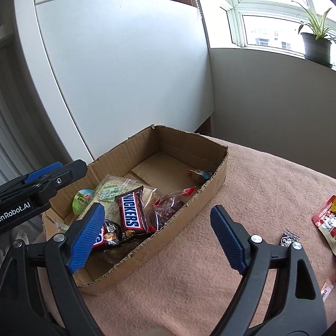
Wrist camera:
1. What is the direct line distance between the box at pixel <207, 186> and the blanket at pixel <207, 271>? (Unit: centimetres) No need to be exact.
Estimated: 10 centimetres.
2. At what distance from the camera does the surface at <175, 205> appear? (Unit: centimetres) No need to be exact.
Estimated at 18 centimetres.
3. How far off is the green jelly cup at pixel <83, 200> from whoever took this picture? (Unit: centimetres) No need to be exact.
Maybe 23 centimetres.
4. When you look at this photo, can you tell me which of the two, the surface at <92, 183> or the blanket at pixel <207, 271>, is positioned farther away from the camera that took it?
That's the surface at <92, 183>.
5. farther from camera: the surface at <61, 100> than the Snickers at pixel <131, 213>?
Yes
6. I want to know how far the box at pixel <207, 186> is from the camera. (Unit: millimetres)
Looks like 171 millimetres.
